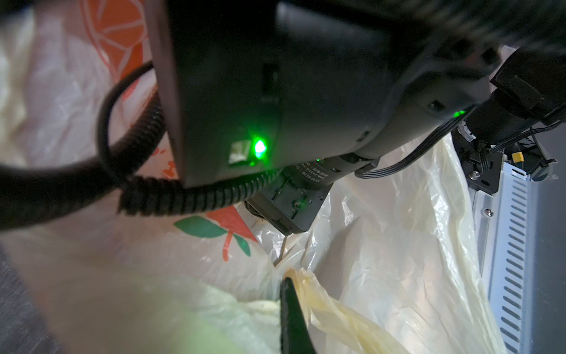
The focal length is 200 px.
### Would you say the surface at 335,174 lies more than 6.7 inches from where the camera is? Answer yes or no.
no

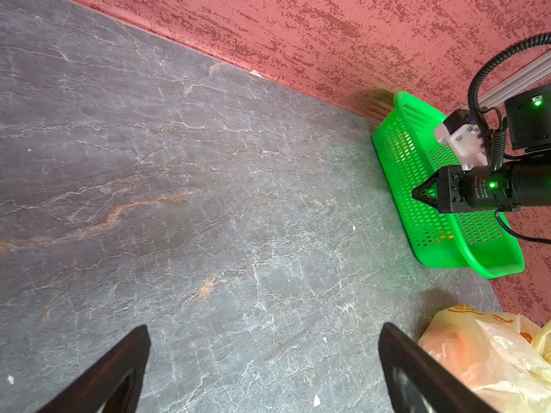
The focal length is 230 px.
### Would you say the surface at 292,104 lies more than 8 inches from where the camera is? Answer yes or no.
yes

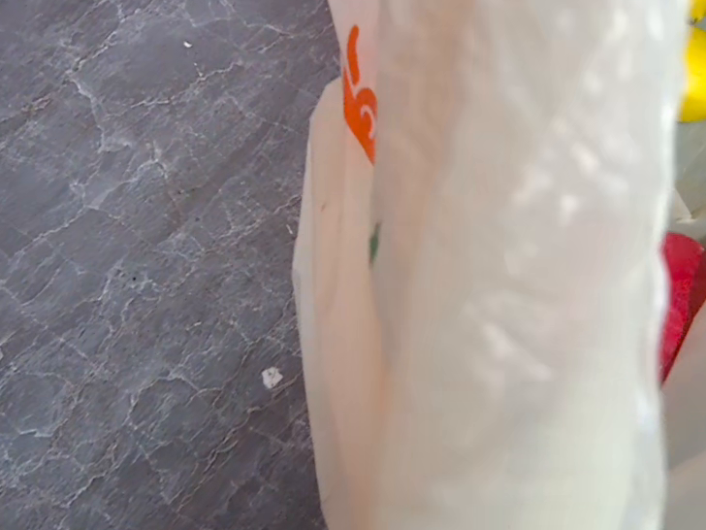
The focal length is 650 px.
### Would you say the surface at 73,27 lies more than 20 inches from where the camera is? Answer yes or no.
no

